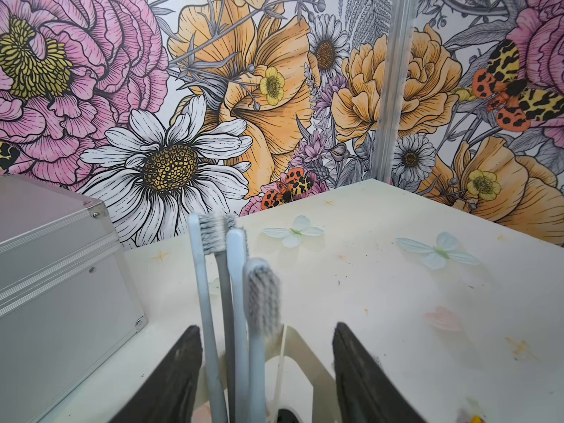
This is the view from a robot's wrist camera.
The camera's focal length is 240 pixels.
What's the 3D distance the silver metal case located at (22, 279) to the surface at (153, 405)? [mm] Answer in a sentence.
From the silver metal case located at (22, 279) to the surface at (153, 405) it is 212 mm.
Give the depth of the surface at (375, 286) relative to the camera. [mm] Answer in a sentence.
In camera coordinates, the surface at (375, 286) has a depth of 345 mm.
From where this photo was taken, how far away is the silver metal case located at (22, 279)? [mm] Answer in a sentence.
In camera coordinates, the silver metal case located at (22, 279) has a depth of 178 mm.
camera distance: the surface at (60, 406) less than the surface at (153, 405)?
no
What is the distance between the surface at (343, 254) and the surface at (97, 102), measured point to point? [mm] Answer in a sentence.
A straight line from the surface at (343, 254) to the surface at (97, 102) would be 454 mm long.
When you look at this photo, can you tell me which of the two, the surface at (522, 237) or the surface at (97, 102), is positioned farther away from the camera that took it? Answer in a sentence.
In this photo, of the surface at (522, 237) and the surface at (97, 102), the more distant one is the surface at (522, 237).
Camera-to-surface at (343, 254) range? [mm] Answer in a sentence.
The z-distance from the camera to the surface at (343, 254) is 410 mm.
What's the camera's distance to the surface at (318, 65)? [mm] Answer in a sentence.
The camera is separated from the surface at (318, 65) by 516 mm.
